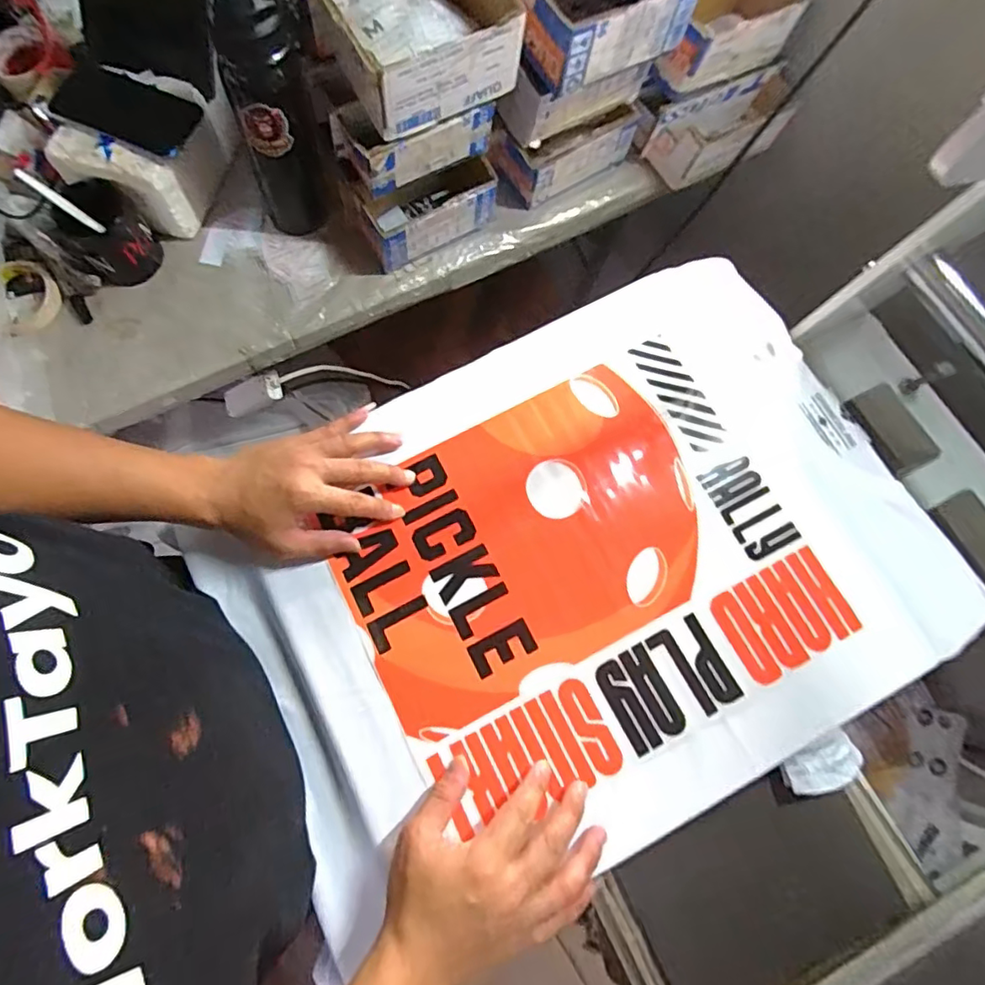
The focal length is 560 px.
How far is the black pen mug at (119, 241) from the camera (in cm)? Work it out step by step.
Opposite edges: (69, 184), (141, 284)
Actual span ~ 14.8 cm
Span in the image = sqrt((141 - 69)**2 + (284 - 184)**2) = 123 px
Depth = focal length * actual span / span in the image = 560 * 14.8 / 123 = 67.4 cm
